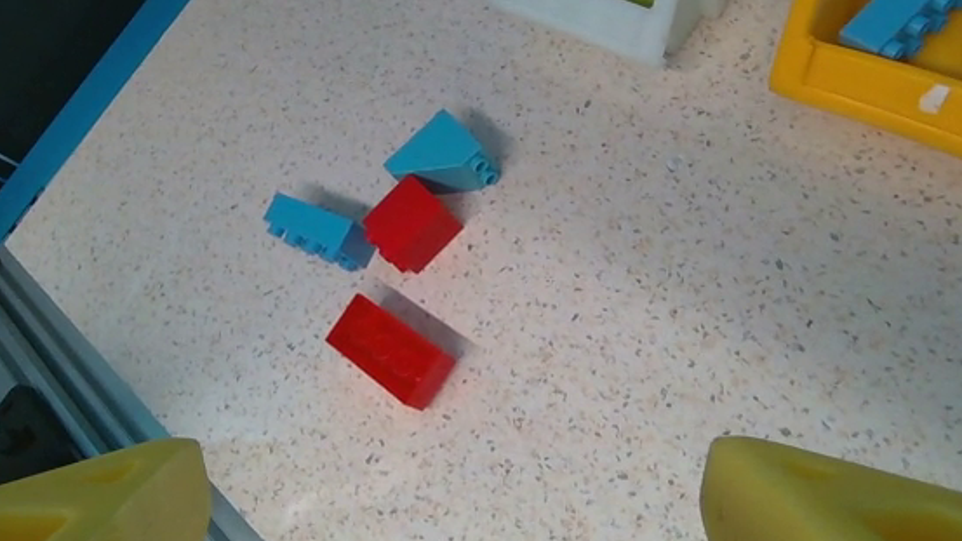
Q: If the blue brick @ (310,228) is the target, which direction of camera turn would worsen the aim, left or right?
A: Right
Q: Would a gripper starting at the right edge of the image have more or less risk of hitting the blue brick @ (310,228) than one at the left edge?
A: Less
